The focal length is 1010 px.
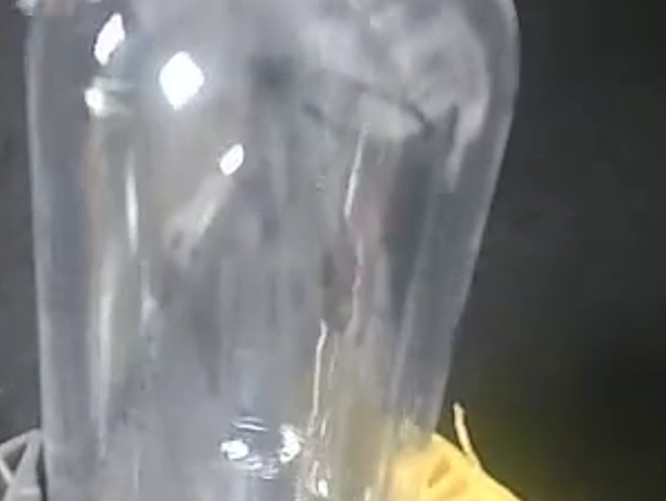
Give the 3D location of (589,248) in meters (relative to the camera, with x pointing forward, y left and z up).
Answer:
(0.182, -0.043, 0.000)

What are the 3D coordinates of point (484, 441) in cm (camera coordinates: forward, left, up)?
(18.7, -2.7, -3.5)

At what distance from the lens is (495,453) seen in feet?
0.614

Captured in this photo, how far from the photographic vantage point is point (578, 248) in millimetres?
182

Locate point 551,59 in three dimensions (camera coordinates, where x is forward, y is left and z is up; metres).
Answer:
(0.177, -0.035, 0.031)

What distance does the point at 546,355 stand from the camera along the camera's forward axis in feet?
0.606

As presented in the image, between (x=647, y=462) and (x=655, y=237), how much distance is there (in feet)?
0.133

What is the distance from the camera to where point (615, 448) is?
18.7 cm

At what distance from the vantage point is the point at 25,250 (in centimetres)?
18.2

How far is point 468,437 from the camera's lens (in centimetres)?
18.7

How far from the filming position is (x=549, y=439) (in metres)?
0.187

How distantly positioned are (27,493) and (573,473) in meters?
0.111

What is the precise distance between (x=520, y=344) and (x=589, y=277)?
1.6cm

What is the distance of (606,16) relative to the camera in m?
0.176

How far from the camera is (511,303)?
18.3 cm
